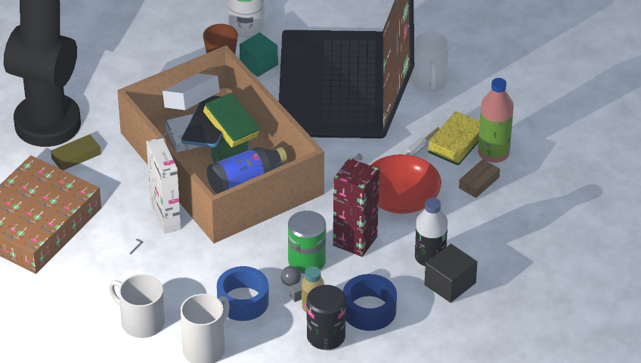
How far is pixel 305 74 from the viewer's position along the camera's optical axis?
5011mm

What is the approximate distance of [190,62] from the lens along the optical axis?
487.5 centimetres

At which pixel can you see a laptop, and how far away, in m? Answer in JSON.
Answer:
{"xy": [348, 76], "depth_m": 5.005}

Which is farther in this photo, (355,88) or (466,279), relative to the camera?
(355,88)

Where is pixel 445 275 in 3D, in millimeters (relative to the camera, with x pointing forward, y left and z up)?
(4523, -241, -181)

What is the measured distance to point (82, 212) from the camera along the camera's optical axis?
467.5 centimetres

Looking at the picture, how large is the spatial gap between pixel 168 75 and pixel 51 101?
0.805ft

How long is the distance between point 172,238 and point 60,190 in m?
0.244

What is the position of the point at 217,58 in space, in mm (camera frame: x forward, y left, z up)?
(4907, 215, 256)

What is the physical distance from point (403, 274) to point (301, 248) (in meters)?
0.212

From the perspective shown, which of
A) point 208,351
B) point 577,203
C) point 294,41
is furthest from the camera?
point 294,41

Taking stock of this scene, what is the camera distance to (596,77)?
5.025 meters

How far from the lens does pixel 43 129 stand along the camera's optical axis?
485.3 cm

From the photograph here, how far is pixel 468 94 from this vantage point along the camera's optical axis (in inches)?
196.25

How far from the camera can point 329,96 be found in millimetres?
4961

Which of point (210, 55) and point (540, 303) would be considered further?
point (210, 55)

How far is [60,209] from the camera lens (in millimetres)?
4650

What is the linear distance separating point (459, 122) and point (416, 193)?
0.671 feet

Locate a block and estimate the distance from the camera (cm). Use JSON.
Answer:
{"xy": [479, 178], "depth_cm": 476.7}
